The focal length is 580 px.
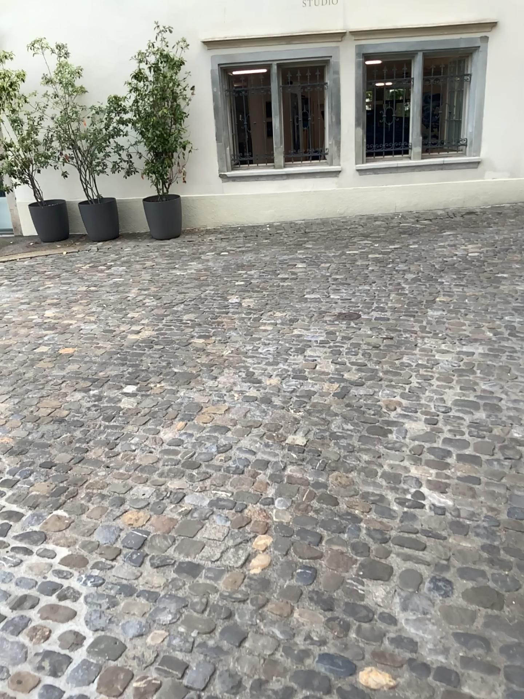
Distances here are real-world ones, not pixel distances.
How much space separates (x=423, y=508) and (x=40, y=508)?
164cm

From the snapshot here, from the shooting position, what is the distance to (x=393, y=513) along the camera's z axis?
2348 mm

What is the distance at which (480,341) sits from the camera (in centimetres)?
382

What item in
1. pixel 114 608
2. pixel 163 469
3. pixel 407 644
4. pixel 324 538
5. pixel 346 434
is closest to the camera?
pixel 407 644

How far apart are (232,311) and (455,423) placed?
2.33 meters

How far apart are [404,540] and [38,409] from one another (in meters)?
2.27

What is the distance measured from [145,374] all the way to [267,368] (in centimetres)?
81

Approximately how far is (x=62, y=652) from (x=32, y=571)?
0.44 metres

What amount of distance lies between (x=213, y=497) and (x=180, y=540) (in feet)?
0.96

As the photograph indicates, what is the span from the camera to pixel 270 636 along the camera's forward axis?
5.95ft

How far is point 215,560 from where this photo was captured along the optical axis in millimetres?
2143

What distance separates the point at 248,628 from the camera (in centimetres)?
184

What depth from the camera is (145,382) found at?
367cm

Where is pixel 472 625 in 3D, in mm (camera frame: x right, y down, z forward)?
(669, 897, 1833)

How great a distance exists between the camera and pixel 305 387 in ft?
11.2

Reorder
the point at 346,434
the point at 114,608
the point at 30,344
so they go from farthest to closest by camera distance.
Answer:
1. the point at 30,344
2. the point at 346,434
3. the point at 114,608

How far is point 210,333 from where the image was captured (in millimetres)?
4383

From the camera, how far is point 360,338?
4020 millimetres

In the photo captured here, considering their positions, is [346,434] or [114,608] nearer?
[114,608]

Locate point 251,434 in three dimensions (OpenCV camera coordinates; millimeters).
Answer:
(-50, 474, 2975)

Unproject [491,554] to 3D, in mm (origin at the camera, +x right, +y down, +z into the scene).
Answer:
(844, 778, 2119)

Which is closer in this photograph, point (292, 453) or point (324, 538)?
point (324, 538)

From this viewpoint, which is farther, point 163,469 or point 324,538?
point 163,469
